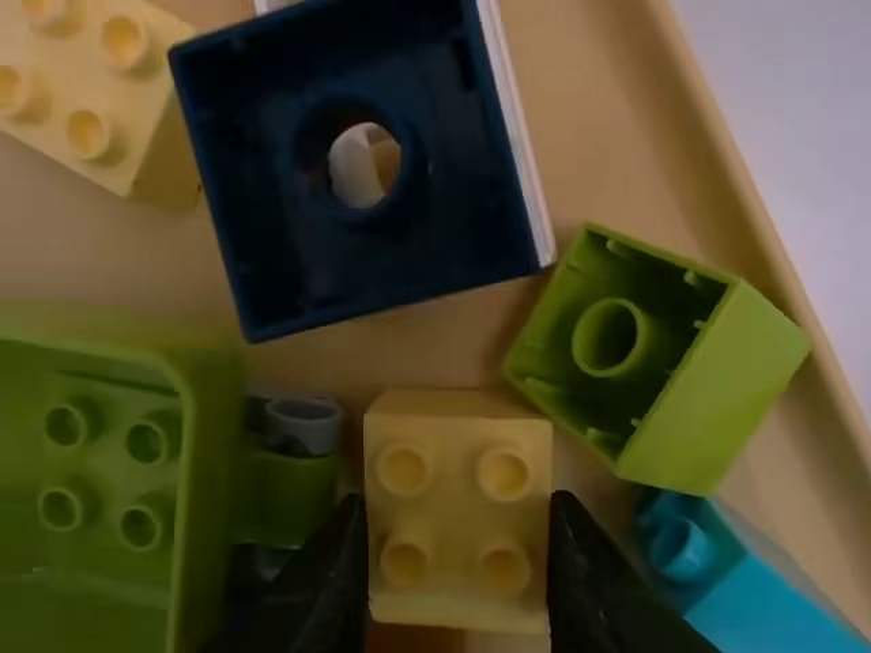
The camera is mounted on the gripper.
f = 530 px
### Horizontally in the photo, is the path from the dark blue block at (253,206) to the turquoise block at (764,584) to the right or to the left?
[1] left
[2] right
2

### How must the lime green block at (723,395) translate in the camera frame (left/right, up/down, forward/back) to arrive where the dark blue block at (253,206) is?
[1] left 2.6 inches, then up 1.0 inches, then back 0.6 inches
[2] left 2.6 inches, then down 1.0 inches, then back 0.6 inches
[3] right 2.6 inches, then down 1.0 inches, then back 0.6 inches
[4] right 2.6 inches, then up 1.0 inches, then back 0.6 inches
1

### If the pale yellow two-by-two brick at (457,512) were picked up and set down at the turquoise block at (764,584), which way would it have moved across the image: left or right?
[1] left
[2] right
2

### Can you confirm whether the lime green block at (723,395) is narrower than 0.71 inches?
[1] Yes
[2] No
2

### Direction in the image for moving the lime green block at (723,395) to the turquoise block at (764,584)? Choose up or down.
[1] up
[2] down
2

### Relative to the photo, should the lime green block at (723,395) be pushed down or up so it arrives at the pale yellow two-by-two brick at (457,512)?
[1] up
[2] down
2

